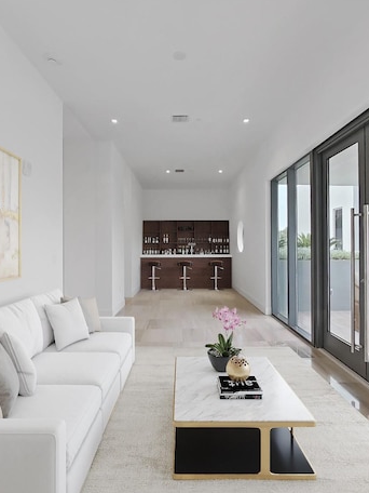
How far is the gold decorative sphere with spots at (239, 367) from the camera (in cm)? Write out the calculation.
Endpoints: (238, 355), (238, 381)
Real size ≈ 17.0 cm
Size in the image = 381 − 355 = 26 px
Focal length ≈ 420 px
Distance from the camera = focal length × real size ÷ size in the image = 420 × 17.0 ÷ 26 = 274.6 cm
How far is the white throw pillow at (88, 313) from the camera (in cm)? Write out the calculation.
Endpoints: (87, 298), (97, 331)
Real size ≈ 34.5 cm
Size in the image = √((97 − 87)² + (331 − 298)²) = 34 px
Distance from the camera = focal length × real size ÷ size in the image = 420 × 34.5 ÷ 34 = 426.2 cm
